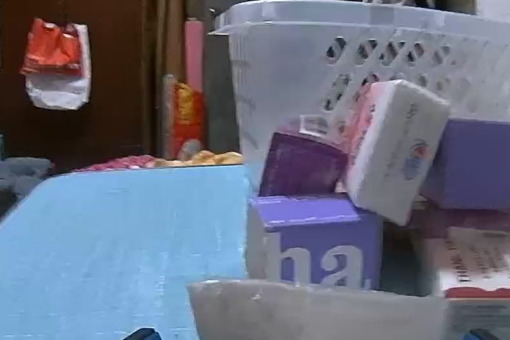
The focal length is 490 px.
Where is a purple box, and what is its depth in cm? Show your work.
Location: (474, 171)
Edge pixels: (470, 209), (473, 120)
Size in pixels = sqrt((473 - 470)**2 + (209 - 120)**2) = 89 px
True size ~ 3.9 cm
Distance from the camera = focal length * true size / size in pixels = 490 * 3.9 / 89 = 21.5 cm
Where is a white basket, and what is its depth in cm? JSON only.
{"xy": [301, 56], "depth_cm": 25.9}
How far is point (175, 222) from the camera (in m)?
0.29
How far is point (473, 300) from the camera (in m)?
0.16
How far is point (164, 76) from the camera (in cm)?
255.2
